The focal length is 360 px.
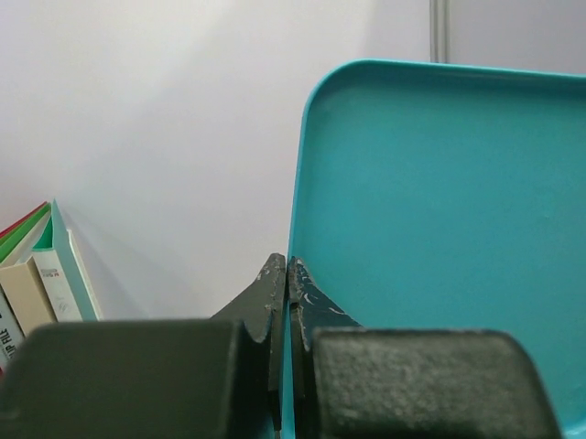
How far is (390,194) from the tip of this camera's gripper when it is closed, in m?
0.054

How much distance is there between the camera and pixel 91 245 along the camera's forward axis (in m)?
0.524

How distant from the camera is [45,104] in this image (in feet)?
1.510

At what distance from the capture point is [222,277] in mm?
652

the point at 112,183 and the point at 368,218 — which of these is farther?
the point at 112,183

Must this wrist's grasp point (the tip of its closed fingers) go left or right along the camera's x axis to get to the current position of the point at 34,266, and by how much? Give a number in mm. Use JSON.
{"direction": "left", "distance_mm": 209}

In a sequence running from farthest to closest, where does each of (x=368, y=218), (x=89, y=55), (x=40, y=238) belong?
(x=89, y=55) → (x=40, y=238) → (x=368, y=218)

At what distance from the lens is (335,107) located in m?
0.142

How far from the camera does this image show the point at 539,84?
0.145m

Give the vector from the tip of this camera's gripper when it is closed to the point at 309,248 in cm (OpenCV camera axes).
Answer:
(0.8, -0.9, 0.2)

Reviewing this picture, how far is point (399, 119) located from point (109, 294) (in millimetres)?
548

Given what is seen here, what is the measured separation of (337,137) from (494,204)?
79 mm

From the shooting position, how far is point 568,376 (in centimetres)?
17.2

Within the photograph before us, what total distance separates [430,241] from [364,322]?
0.154 feet

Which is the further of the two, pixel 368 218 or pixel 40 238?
pixel 40 238

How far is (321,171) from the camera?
147 millimetres

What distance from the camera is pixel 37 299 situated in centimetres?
28.9

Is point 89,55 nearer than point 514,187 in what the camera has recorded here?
No

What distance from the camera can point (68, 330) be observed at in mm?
33

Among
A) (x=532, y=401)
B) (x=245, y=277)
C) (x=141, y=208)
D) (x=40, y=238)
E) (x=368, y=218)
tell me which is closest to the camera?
(x=532, y=401)

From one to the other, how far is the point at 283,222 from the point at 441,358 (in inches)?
26.18

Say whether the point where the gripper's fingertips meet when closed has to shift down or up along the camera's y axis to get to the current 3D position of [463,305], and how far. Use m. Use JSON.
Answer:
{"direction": "down", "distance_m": 0.019}

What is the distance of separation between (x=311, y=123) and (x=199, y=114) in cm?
47.0

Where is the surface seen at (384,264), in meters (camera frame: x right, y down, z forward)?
(0.040, 0.019, 0.159)

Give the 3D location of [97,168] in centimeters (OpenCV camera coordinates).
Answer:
(-28.2, -7.8, 50.7)

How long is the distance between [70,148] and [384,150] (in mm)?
485

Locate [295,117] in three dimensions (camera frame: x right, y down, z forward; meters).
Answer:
(0.002, -0.195, 0.659)
